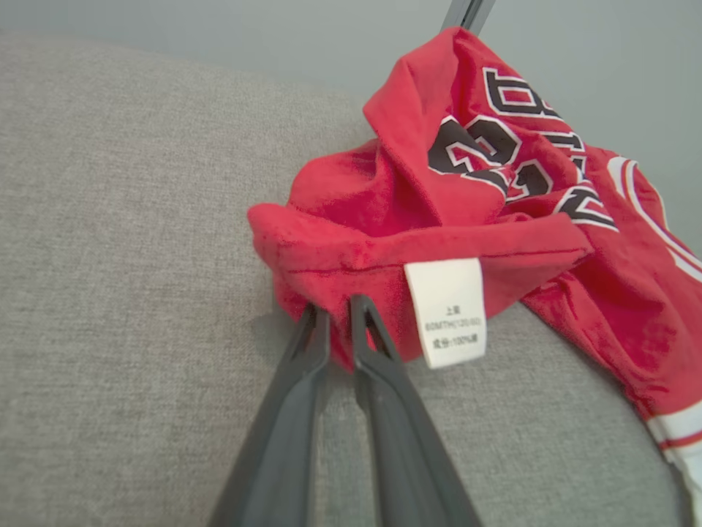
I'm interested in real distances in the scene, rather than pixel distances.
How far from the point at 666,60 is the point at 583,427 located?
2.586 feet

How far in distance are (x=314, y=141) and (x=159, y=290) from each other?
5.56 inches

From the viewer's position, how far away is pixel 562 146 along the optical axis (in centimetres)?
22.9

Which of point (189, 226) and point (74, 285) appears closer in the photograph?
point (74, 285)

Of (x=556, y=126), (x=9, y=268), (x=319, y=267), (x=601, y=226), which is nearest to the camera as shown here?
(x=319, y=267)

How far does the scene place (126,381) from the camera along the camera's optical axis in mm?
109

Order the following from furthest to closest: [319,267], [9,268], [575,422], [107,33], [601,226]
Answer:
[107,33] > [601,226] > [575,422] > [9,268] > [319,267]

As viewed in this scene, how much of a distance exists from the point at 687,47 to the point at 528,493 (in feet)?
2.77

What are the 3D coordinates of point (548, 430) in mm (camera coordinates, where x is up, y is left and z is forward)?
(-64, -76, 139)

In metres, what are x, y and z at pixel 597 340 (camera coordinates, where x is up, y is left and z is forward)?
(-0.035, -0.111, 0.162)

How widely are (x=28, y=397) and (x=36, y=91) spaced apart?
186 millimetres

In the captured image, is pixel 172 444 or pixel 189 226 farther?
pixel 189 226

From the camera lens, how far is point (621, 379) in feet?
0.52

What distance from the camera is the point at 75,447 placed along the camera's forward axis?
96 mm

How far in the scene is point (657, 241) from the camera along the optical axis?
0.777 feet

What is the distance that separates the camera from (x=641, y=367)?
154 millimetres

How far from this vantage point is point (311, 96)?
28.9 cm

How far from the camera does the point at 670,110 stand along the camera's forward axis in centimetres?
69.1

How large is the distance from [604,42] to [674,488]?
2.310 feet

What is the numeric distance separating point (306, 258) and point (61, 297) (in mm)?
91

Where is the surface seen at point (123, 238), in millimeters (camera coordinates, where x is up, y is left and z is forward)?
(10, 91, 141)

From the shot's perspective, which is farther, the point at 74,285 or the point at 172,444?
the point at 74,285

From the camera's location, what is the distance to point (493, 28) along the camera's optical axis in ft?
1.82
